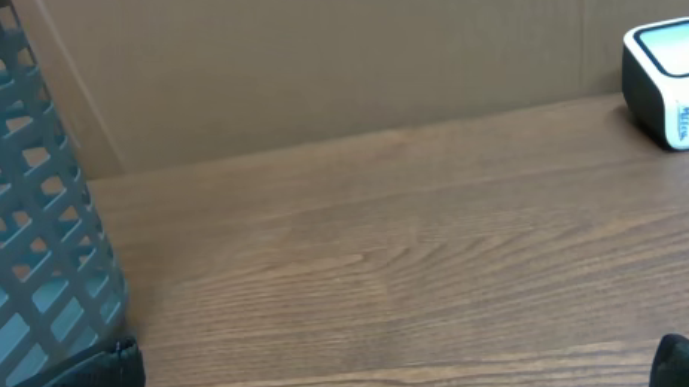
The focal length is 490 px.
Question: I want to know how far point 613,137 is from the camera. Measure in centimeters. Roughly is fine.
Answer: I'd estimate 47 centimeters.

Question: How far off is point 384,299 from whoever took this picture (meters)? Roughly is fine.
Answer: Point 384,299 sits about 0.35 meters away.

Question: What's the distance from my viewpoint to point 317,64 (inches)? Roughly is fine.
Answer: Estimated at 24 inches.

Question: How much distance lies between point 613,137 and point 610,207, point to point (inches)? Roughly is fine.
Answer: My estimate is 5 inches.

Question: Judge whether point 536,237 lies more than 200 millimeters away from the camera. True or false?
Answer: True

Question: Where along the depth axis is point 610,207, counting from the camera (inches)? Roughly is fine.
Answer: Roughly 15 inches from the viewpoint.

